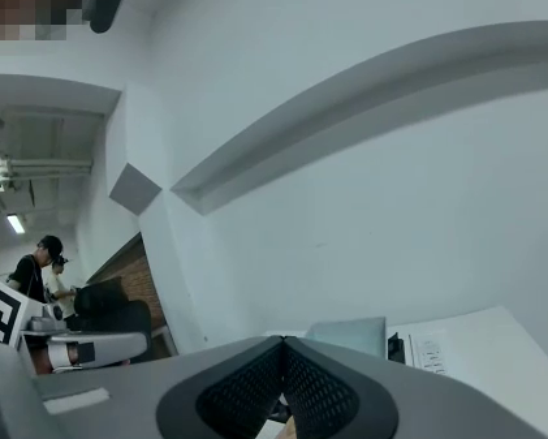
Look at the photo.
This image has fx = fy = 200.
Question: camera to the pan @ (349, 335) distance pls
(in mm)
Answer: 332 mm

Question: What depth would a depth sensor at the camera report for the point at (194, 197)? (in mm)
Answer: 960 mm

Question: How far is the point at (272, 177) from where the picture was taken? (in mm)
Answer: 731 mm

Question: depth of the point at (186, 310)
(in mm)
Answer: 813 mm

